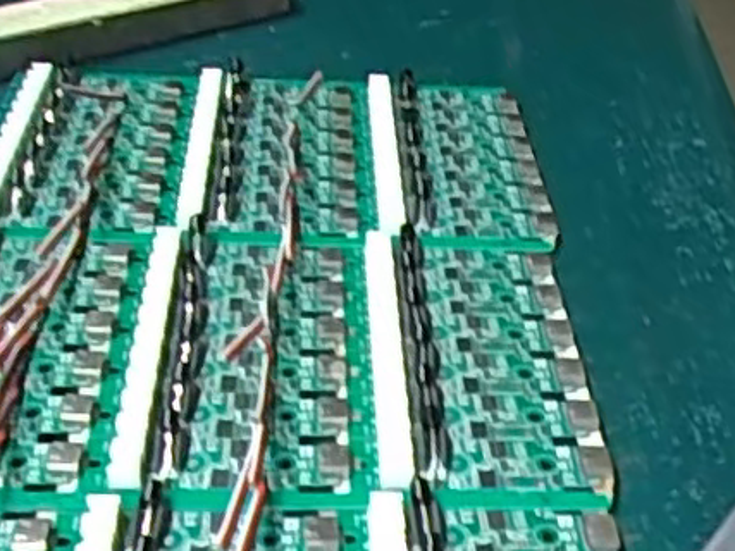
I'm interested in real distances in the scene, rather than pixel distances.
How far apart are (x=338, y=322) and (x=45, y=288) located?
8.4 cm

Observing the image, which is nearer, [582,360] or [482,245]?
[582,360]

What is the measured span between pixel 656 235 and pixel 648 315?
4.2cm

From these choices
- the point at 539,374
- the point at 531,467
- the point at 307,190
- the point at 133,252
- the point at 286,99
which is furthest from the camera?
the point at 286,99

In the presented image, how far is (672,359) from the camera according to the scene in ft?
0.946

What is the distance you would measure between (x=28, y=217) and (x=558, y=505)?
18.3 cm

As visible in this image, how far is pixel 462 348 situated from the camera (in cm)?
28.2

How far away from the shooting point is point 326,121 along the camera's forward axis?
0.374 metres

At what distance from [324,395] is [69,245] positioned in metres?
0.098

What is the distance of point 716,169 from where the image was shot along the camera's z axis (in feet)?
1.197

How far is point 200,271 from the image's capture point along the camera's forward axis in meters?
0.300

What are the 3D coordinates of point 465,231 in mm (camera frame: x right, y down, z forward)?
(31, -14, 326)

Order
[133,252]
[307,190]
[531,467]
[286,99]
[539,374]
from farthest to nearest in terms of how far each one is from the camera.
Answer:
[286,99] > [307,190] > [133,252] > [539,374] > [531,467]

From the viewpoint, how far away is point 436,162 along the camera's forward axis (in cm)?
35.5

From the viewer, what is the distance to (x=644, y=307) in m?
0.306

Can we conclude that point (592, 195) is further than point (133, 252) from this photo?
Yes

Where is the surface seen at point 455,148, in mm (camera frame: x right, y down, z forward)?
(31, -45, 366)

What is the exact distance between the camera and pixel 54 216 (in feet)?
1.046

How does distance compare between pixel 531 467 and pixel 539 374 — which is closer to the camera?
pixel 531 467

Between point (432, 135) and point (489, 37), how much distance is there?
4.10 inches

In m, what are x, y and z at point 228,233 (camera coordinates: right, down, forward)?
(-0.043, -0.013, 0.317)

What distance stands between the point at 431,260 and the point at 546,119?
0.105 m

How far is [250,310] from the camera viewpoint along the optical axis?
0.952 ft
